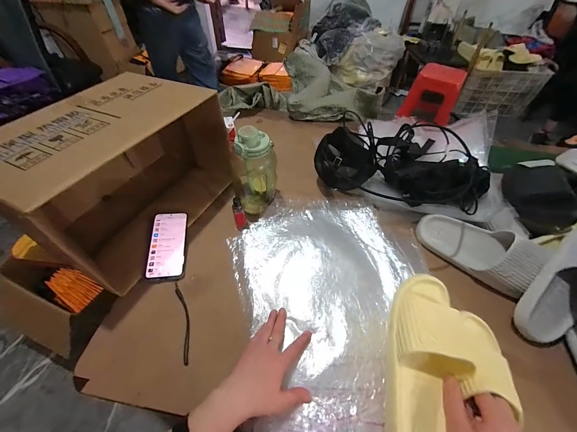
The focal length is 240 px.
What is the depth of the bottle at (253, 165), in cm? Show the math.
Opposite edges: (248, 125), (258, 214)
True span across the view: about 21.4 cm
Apparent span = sqrt((258 - 248)^2 + (214 - 125)^2) = 90 px
Depth = focal length * true span / apparent span = 240 * 21.4 / 90 = 57.1 cm
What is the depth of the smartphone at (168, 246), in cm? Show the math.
Opposite edges: (168, 213), (164, 280)
True span across the view: about 15.4 cm
Apparent span = sqrt((168 - 164)^2 + (280 - 213)^2) = 67 px
Depth = focal length * true span / apparent span = 240 * 15.4 / 67 = 55.2 cm
